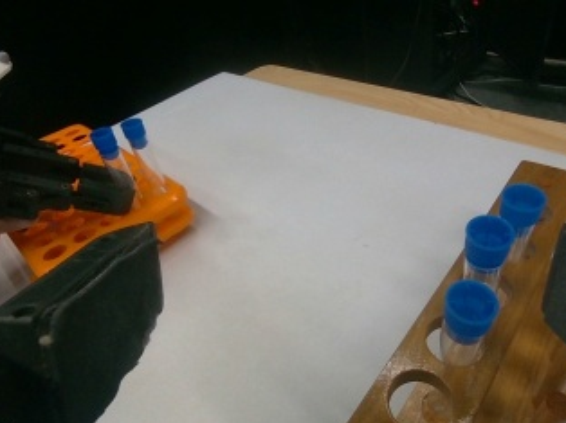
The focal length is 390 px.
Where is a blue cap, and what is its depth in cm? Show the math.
Position in the image: (473, 305)
Endpoints: (471, 281), (471, 342)
Apparent span = 342 - 281 = 61 px
Physical span ≈ 2.0 cm
Distance from the camera = focal length × physical span / apparent span = 390 × 2.0 / 61 = 12.8 cm
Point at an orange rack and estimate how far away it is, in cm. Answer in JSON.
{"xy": [63, 229], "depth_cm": 30.9}
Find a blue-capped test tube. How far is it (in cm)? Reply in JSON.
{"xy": [132, 126], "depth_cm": 29.0}
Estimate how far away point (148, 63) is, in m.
1.067
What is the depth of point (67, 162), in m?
0.300
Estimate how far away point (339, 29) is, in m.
1.593
